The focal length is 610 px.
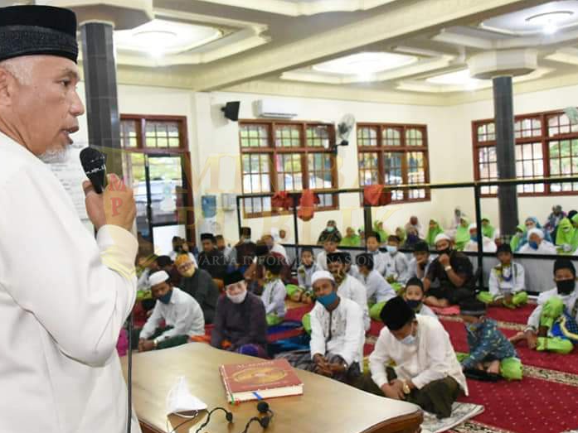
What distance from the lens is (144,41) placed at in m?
7.73

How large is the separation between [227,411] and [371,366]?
190 cm

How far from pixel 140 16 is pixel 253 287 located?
316cm

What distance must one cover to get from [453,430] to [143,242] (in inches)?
202

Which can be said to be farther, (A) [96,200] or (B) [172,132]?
(B) [172,132]

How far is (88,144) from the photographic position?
600cm

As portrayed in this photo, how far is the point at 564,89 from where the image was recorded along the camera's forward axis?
12.3 meters

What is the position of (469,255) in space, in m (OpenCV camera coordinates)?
(2.05, 0.44, 7.09)

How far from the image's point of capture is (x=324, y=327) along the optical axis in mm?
4165

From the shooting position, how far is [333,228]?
32.6ft

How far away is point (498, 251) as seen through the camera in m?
6.34

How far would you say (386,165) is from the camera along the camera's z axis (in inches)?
504

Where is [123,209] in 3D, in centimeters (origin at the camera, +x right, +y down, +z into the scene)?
(-29, -1, 105)

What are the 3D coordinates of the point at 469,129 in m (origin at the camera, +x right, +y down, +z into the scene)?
(4.01, -1.94, 13.83)

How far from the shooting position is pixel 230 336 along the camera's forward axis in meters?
4.64

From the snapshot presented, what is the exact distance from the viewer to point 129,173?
27.4 feet

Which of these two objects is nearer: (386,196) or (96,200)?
(96,200)

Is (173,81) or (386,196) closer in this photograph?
(386,196)

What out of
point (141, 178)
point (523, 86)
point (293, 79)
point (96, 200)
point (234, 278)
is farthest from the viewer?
point (523, 86)

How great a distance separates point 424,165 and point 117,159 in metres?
9.56

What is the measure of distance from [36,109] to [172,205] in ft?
27.7

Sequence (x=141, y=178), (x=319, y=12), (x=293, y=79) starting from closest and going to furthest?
(x=319, y=12) < (x=141, y=178) < (x=293, y=79)

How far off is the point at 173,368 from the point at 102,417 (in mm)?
1758
